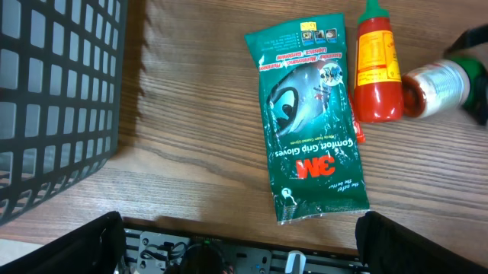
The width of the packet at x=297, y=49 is 12.7 cm.
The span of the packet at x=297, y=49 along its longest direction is 28.2 cm.
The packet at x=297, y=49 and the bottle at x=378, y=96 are 12.5 cm apart.
